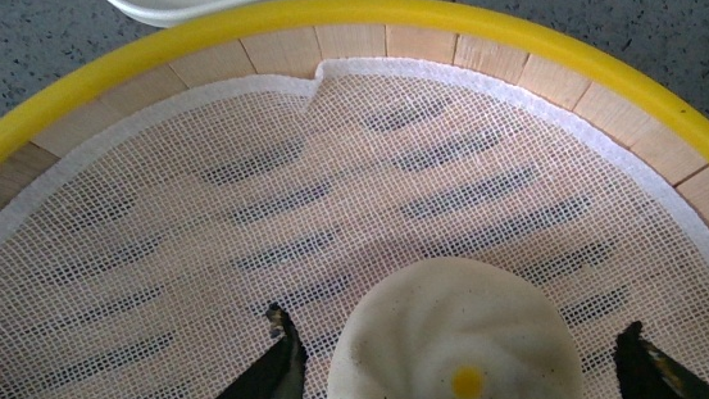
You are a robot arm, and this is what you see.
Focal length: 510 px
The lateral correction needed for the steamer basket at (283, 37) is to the left.
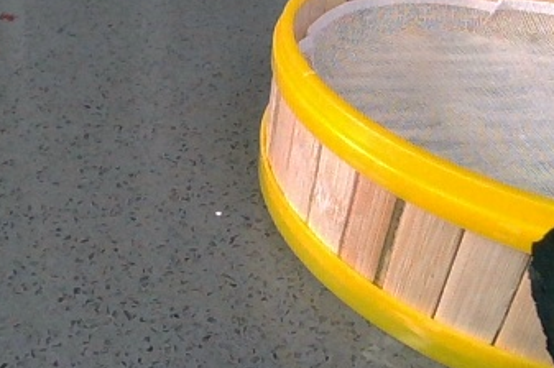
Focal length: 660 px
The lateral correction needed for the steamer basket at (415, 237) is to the right.
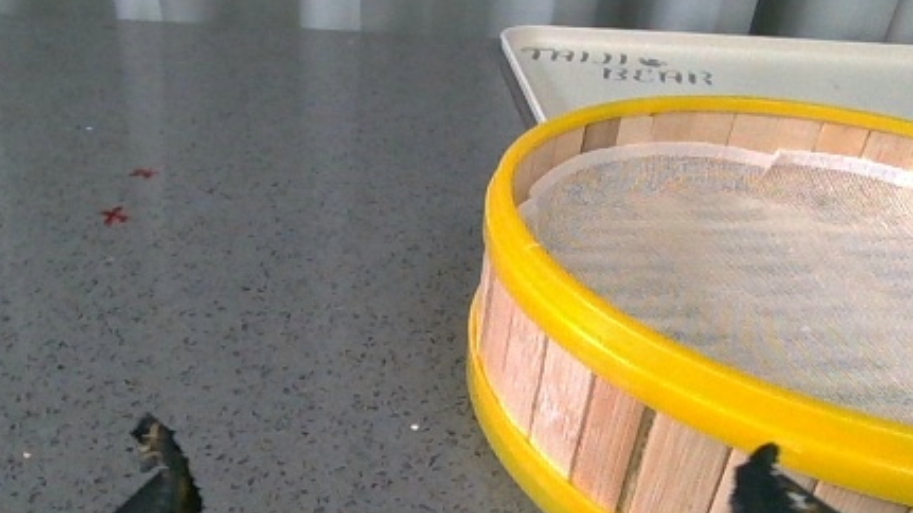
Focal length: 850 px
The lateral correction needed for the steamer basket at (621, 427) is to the right.
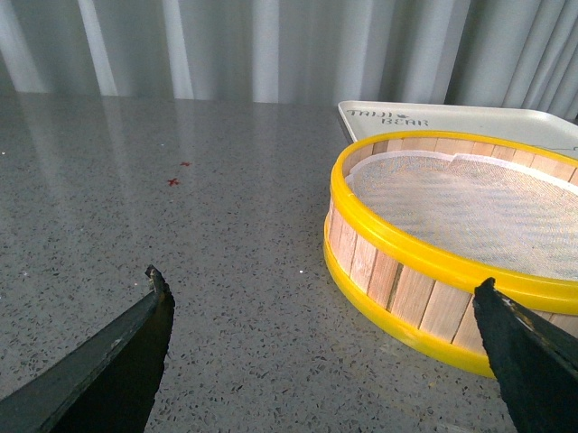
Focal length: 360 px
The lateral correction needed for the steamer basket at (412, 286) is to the right.
